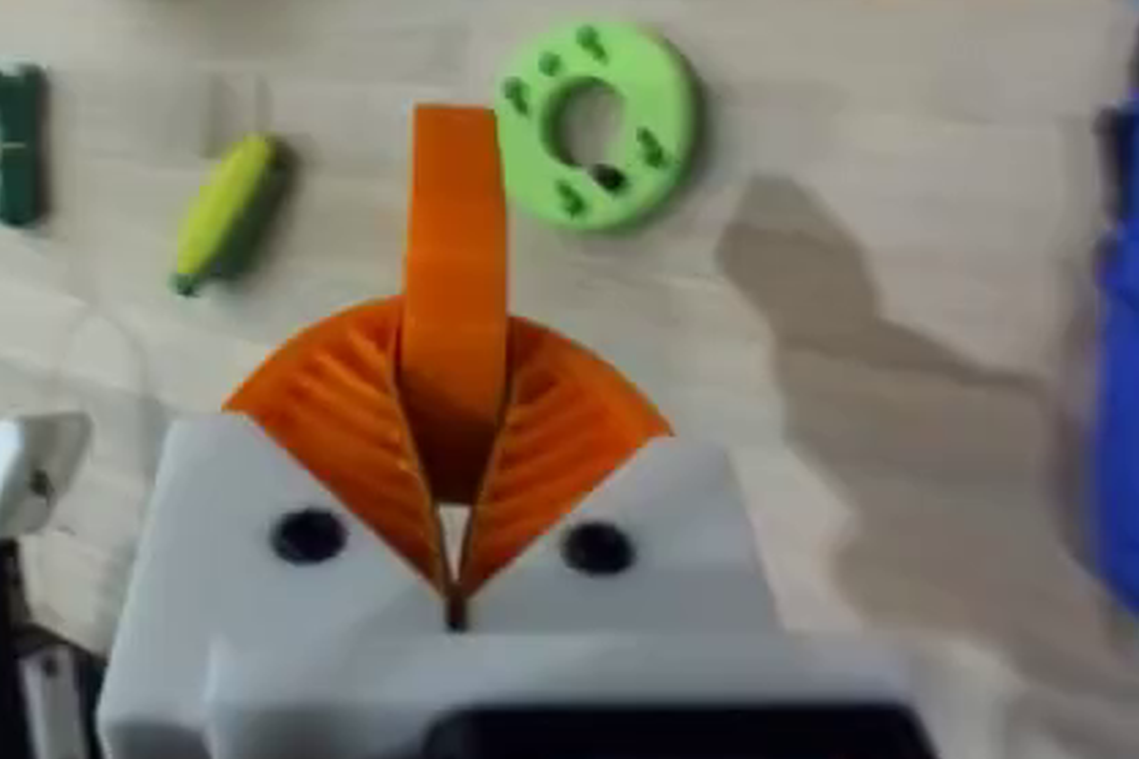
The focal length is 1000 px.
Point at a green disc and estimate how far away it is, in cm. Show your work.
Position in the image: (602, 197)
Edge pixels: (595, 23), (595, 230)
Span in the image = 230 - 23 = 207 px
Actual span: about 8.7 cm
Depth = focal length * actual span / span in the image = 1000 * 8.7 / 207 = 42.0 cm
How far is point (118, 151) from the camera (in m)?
0.58
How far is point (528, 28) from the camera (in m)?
0.45
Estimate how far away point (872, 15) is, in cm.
37.6
